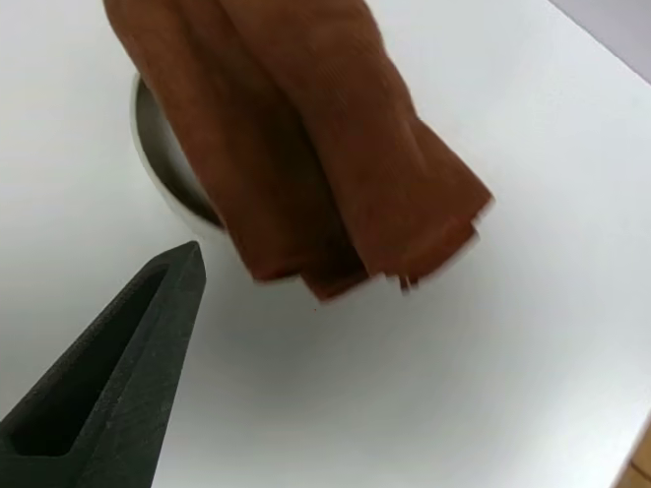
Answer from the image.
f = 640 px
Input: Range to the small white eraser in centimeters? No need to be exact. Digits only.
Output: Small white eraser not found.
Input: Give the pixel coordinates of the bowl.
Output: (163, 162)
